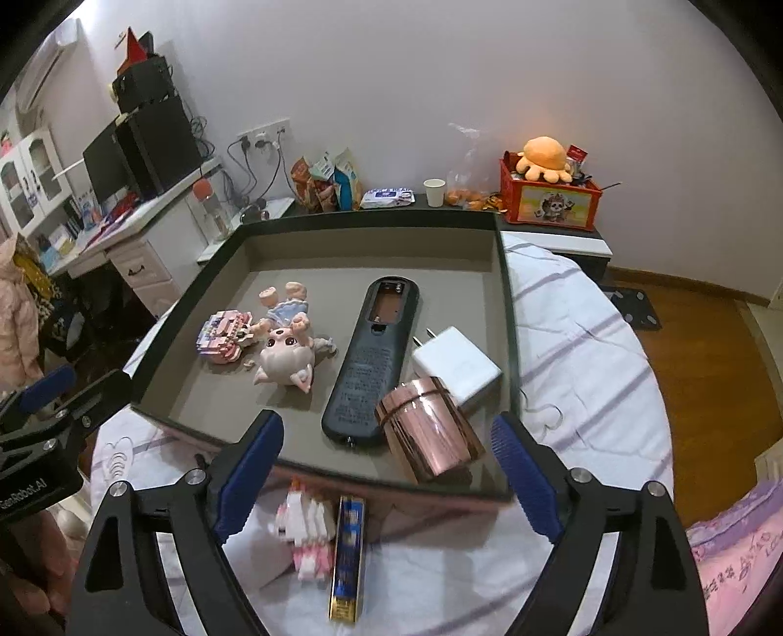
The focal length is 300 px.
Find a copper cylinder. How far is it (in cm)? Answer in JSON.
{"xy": [430, 431], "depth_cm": 14.5}
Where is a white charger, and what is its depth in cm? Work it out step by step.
Position in the image: (457, 365)
Edge pixels: (426, 342), (488, 398)
Span in pixels = √((488 − 426)² + (398 − 342)²) = 84 px
Physical span ≈ 5.6 cm
Distance = focal length × physical span ÷ span in pixels = 300 × 5.6 ÷ 84 = 20.0 cm
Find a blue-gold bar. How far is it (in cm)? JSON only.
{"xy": [348, 558], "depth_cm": 13.0}
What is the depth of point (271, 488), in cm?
17.6
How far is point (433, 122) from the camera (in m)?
0.844
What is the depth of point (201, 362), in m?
0.254
